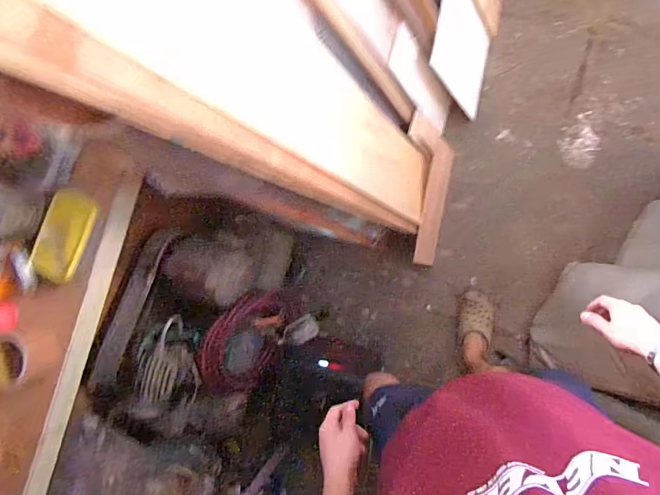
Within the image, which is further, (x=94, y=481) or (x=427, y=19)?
(x=427, y=19)

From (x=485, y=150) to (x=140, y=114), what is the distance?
3.989 feet

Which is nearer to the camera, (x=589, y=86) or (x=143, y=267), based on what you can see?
(x=143, y=267)

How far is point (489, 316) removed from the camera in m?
1.340

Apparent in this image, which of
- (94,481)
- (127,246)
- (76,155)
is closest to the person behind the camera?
(76,155)

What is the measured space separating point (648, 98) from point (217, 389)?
1.614 metres

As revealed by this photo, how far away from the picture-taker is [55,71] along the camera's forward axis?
0.378 metres

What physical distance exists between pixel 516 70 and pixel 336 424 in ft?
4.344

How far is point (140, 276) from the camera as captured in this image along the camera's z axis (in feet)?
3.568

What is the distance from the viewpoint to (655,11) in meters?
1.294

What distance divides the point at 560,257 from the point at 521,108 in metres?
0.528

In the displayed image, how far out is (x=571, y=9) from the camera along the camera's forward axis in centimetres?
137.4

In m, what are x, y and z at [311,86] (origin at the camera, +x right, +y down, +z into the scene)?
(-0.034, -0.317, 0.821)

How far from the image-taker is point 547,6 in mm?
1394

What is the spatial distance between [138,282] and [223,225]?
0.253m

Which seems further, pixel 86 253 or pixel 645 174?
pixel 645 174

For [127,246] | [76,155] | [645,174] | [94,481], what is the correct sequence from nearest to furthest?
[76,155], [94,481], [127,246], [645,174]

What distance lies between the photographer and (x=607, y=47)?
4.424 ft

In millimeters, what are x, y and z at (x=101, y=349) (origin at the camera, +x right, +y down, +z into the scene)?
(-556, 252, 1058)

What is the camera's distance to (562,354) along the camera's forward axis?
49.26 inches

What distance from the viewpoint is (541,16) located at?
1399 mm

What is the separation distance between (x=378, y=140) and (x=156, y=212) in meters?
0.581

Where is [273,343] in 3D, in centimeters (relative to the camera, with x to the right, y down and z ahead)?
(-17.0, 29.5, 128.7)
